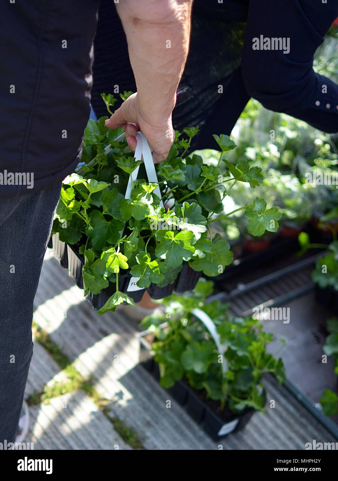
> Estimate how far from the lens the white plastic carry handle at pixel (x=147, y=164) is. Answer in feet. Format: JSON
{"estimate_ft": 4.7}
